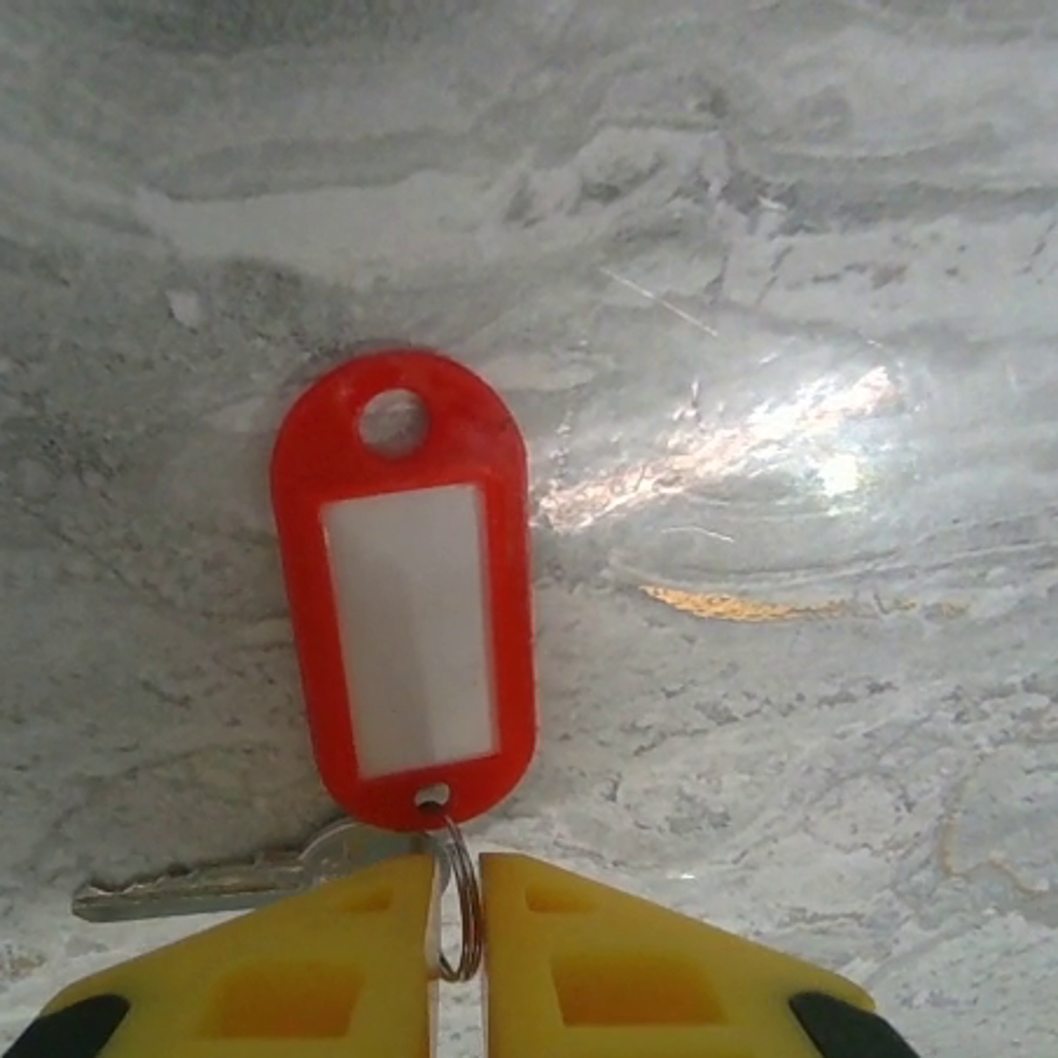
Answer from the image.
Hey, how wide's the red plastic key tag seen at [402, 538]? About 0.022 m.
